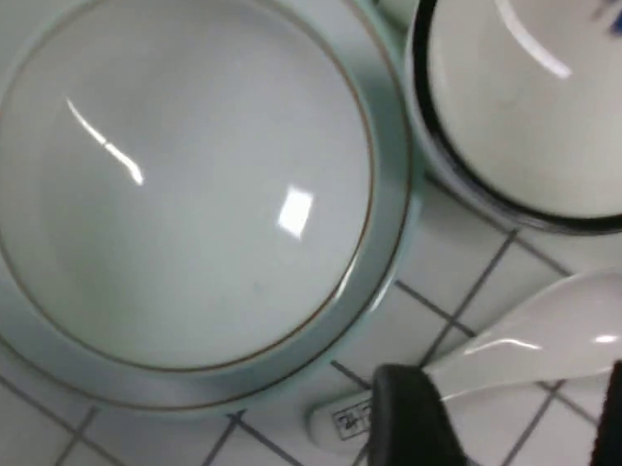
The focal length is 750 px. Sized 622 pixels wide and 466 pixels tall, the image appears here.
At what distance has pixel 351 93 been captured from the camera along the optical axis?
0.765 ft

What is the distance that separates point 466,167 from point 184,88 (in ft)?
0.32

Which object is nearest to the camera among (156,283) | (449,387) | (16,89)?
(16,89)

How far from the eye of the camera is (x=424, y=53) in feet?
0.77

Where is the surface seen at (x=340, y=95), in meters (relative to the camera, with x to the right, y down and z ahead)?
(0.009, -0.043, 0.236)

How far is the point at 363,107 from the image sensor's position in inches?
9.23

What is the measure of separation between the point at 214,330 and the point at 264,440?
65 millimetres

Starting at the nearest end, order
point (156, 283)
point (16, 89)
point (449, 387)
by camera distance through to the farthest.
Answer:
1. point (16, 89)
2. point (156, 283)
3. point (449, 387)

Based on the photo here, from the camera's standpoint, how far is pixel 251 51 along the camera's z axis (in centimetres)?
24.6

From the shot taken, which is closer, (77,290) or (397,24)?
(77,290)

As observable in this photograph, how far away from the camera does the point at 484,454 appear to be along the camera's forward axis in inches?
11.47

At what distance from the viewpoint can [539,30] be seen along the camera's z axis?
0.871 feet

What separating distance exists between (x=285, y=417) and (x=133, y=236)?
0.09 m

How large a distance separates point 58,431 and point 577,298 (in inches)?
7.76

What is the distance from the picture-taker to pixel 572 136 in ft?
0.86

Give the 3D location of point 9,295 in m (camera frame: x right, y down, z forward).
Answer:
(-0.109, 0.023, 0.263)

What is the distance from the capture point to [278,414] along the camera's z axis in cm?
28.5

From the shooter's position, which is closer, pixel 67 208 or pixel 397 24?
pixel 67 208

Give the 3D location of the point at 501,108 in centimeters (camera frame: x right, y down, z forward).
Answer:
(6.3, -4.2, 25.7)

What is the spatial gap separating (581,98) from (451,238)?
0.07 metres

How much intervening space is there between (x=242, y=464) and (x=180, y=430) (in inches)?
1.06

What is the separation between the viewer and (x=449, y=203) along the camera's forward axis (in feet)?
0.95

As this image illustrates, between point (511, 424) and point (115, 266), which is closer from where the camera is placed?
point (115, 266)
